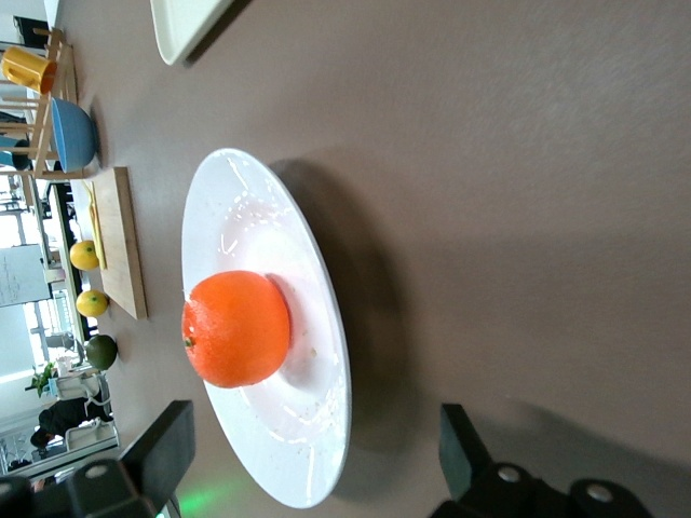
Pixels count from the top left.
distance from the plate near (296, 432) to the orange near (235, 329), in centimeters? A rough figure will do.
Around 8 cm, point to point.
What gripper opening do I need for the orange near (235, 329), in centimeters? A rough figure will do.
It's about 7 cm across.
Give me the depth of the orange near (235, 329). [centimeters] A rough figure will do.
That's 24 cm.
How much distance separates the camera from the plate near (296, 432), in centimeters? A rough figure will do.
Its depth is about 26 cm.
